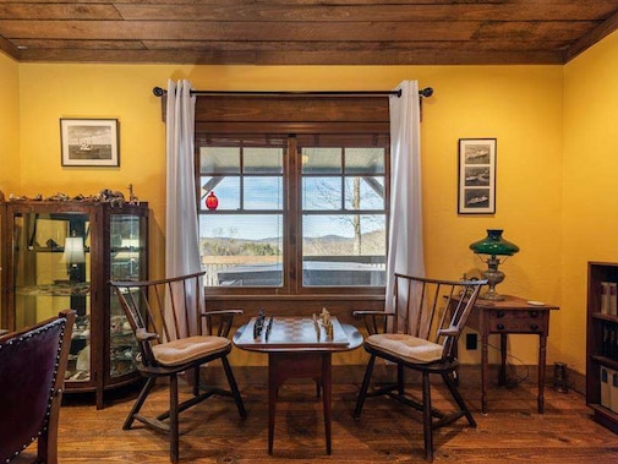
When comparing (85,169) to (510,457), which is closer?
(510,457)

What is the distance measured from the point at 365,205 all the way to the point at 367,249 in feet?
1.24

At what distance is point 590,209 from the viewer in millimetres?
2749

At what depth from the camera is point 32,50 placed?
277 centimetres

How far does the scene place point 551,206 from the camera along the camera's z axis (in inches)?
118

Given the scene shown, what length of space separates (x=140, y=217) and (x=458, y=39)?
2813mm

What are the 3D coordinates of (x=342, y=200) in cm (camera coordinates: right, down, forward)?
(27, -27, 301)

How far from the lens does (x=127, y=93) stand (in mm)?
2861

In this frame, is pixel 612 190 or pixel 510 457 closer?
pixel 510 457

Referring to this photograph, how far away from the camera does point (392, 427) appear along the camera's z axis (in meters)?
2.23

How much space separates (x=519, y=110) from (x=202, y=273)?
2896 mm

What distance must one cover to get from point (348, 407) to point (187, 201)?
1.94 m

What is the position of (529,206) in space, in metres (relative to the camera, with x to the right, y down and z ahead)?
(1.81, -0.21, 3.00)

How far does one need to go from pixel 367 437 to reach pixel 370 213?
1.68 m

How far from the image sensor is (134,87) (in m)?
2.87

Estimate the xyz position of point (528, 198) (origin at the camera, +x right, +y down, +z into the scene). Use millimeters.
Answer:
(1799, -268, 2994)

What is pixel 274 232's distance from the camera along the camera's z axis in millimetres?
2980

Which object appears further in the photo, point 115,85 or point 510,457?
point 115,85

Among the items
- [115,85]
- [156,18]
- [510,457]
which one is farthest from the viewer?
[115,85]

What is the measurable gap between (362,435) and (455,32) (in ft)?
9.41

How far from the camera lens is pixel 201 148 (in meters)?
2.93

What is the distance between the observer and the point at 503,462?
192cm

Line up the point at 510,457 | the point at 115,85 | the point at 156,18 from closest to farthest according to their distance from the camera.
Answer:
the point at 510,457
the point at 156,18
the point at 115,85
